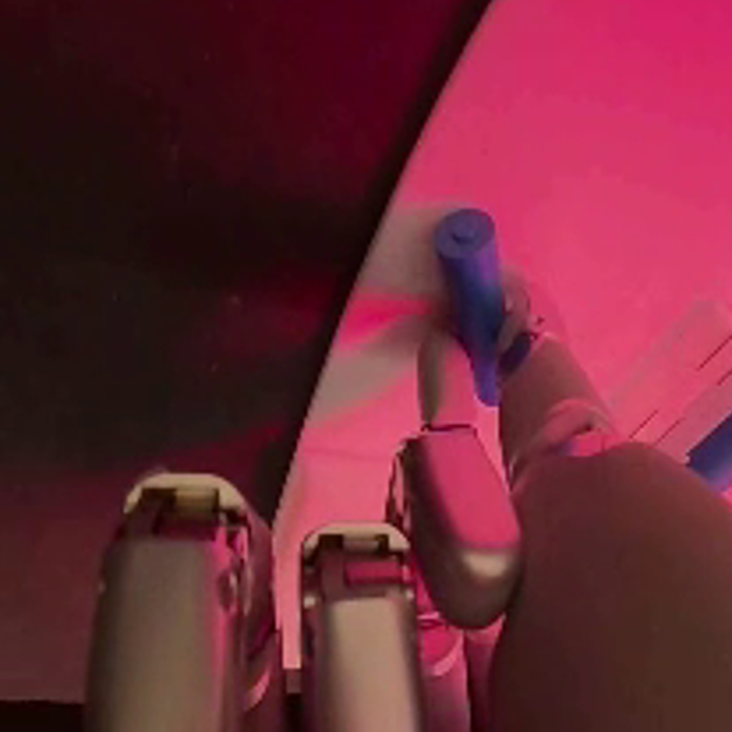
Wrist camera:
1. What is the depth value of pixel <648, 221>?
Roughly 4.5 in.
2. How far does pixel <330, 58> lie from the point of view of this shot?
I'd estimate 3.7 in.
3. How far is pixel <518, 295> located from the white board at pixel <666, 97>?
approx 2.1 in
4. the depth at the white board at pixel <666, 97>?
3.6 in or so.
5. What is the depth value of pixel <535, 157>?
It's roughly 4.1 in from the lens.
6. Which of pixel <670, 351> or pixel <518, 295> is the shorter distance from the camera?
Pixel <518, 295> is closer.
